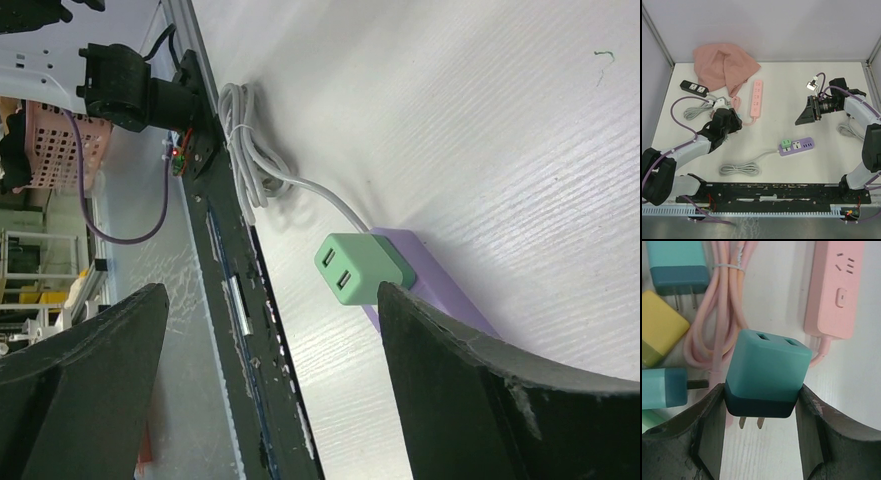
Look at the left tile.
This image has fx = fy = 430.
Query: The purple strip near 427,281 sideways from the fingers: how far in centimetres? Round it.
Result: right 9 cm
